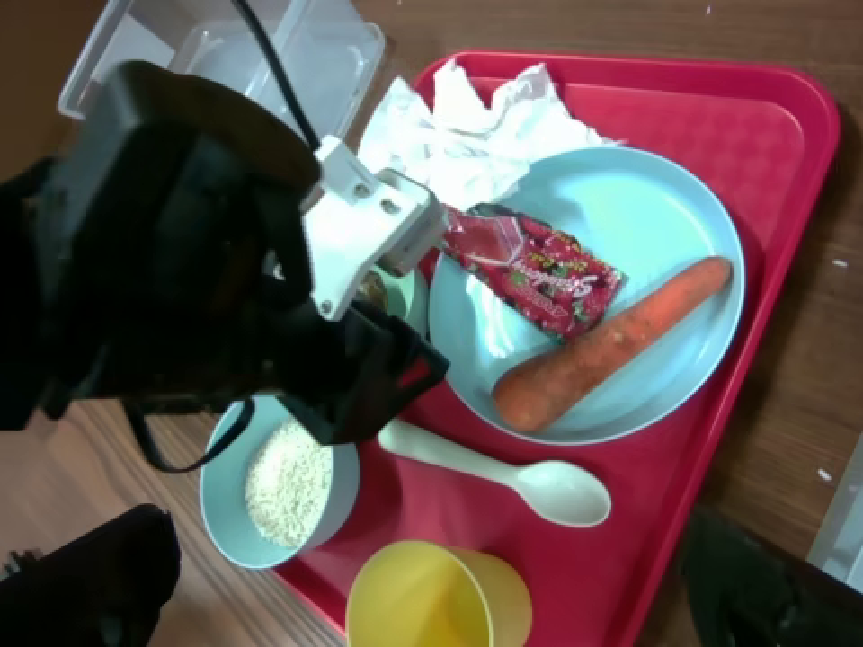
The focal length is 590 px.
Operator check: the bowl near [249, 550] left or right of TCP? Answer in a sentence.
Aligning the TCP with the bowl near [249, 550] requires a shift to the left.
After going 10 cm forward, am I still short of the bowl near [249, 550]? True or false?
True.
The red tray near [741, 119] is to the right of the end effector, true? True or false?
True.
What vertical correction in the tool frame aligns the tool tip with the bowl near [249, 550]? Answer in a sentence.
The up/down offset of the bowl near [249, 550] from the tool axis, in the gripper frame, is 23.0 cm down.
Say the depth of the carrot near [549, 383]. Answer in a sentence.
The carrot sits 31.0 cm from the camera.
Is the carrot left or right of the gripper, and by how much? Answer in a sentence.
Laterally, the carrot lies away from the gripper tips by 6.4 cm right.
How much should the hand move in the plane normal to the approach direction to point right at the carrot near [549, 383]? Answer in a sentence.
The in-plane displacement from the gripper axis to the carrot near [549, 383] amounts to 6.4 cm right and 8.7 cm down.
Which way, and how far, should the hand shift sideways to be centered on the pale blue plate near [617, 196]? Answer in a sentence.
The left/right displacement of the pale blue plate near [617, 196] relative to the tool tip is 11.7 cm right.
